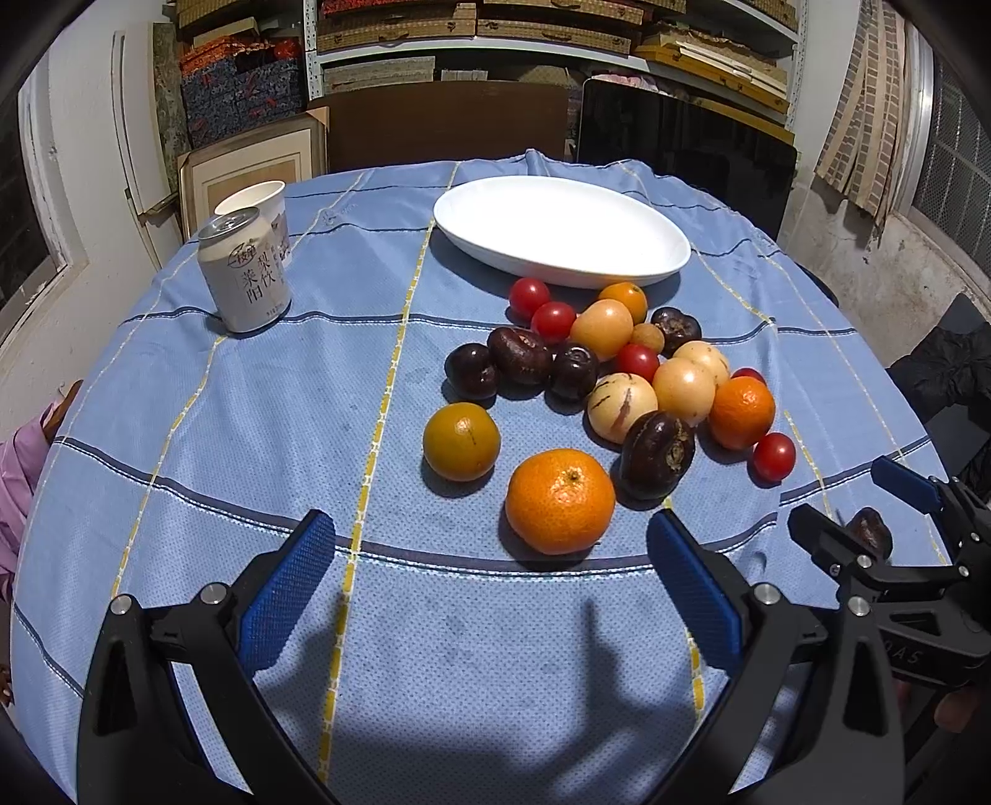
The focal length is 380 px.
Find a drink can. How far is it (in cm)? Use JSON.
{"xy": [244, 278], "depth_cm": 22.6}
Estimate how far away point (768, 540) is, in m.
0.153
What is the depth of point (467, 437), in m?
0.168
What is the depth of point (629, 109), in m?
2.185
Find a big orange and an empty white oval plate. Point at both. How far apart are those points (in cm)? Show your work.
Big orange: pixel (560, 501), depth ≈ 14.4 cm
Empty white oval plate: pixel (560, 232), depth ≈ 36.9 cm
Offset across the image ≈ 22.8 cm
Depth offset = 36.9 - 14.4 = 22.5 cm
Straight-line distance = sqrt(offset across the image^2 + depth offset^2) = sqrt(22.8^2 + 22.5^2) = 32.0 cm
